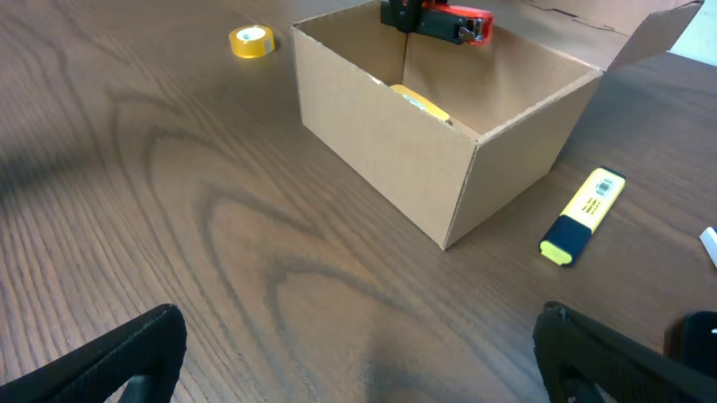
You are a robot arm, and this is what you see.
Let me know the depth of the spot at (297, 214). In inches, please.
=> 11.3 inches.
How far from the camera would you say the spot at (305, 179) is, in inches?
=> 12.3 inches.
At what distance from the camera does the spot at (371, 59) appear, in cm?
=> 35.9 centimetres.
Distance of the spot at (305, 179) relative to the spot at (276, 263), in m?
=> 0.085 metres.
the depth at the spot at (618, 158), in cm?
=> 33.6 centimetres.
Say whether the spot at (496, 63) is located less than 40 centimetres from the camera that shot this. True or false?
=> True.
